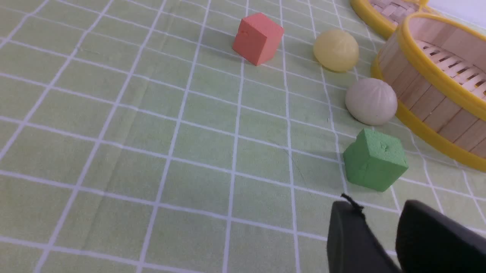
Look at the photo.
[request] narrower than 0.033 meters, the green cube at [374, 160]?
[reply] Nope.
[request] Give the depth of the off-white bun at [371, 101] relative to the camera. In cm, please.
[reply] Its depth is about 33.7 centimeters.
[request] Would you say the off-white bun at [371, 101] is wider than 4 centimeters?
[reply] Yep.
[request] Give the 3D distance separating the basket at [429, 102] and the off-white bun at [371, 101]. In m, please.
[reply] Best guess: 0.066 meters.
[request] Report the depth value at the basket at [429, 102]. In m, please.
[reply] I'd say 0.352 meters.
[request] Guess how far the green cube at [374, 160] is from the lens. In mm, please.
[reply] Maybe 266 millimeters.
